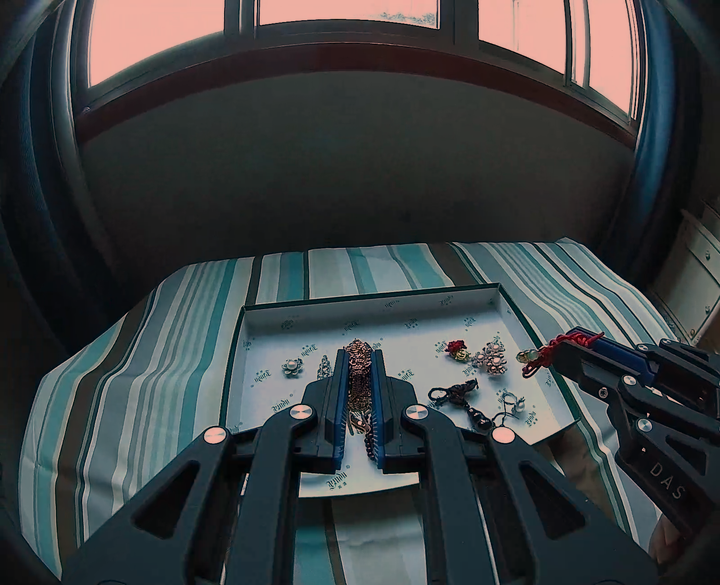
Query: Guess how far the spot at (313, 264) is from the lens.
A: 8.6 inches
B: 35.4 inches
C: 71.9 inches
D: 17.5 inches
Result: D
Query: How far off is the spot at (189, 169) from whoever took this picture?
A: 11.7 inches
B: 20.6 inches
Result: B
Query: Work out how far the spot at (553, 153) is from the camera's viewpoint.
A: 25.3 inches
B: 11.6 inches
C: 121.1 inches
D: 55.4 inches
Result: A
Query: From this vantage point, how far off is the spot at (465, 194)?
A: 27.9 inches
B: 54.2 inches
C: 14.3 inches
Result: A
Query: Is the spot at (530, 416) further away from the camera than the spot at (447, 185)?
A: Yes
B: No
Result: B
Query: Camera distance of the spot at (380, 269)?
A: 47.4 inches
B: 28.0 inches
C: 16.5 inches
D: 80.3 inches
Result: C
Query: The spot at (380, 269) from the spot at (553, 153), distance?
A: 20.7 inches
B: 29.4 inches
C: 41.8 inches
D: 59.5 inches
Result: B
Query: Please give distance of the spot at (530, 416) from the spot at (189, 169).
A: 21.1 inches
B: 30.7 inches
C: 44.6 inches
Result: B
